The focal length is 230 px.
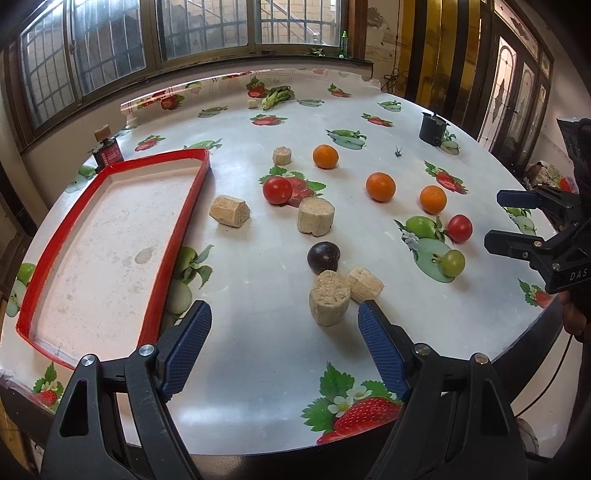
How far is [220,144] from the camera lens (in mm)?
359

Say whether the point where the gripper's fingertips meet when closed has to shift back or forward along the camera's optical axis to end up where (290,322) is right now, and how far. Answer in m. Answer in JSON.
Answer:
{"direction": "forward", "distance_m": 0.031}

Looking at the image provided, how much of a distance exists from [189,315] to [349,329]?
0.116 metres

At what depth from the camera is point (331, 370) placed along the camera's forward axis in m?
0.136

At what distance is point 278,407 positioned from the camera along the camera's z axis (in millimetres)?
119

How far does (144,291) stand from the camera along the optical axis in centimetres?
17.4

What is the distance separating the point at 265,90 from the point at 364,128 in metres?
0.364

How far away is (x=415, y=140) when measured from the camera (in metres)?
0.399

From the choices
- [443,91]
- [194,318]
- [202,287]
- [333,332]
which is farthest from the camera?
[443,91]

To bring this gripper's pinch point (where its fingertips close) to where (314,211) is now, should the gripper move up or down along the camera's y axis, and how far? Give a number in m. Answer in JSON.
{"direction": "up", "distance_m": 0.062}

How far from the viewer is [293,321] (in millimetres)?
162

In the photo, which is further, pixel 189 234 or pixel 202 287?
pixel 189 234

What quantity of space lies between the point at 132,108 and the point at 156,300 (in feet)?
1.946

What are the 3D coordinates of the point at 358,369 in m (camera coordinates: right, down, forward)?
(0.052, 0.089, 0.135)

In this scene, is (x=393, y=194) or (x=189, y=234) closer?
(x=189, y=234)

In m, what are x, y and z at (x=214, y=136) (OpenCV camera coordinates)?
(-0.133, -0.203, 0.388)

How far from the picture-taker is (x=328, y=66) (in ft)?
3.621

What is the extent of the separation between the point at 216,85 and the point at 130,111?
0.863ft

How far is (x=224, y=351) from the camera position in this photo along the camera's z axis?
5.74 inches

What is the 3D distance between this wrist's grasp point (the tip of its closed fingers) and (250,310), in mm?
49

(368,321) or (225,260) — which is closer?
(368,321)

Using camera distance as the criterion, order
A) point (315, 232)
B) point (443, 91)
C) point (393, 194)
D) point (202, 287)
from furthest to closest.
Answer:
point (443, 91), point (393, 194), point (315, 232), point (202, 287)

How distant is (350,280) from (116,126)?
5.470 ft

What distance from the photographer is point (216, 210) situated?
0.215 metres

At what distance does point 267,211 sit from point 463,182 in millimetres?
341

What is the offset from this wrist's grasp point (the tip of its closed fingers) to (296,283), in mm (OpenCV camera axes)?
(11, -1, 54)

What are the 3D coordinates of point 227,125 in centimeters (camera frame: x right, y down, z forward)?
(-11.8, -24.4, 42.3)
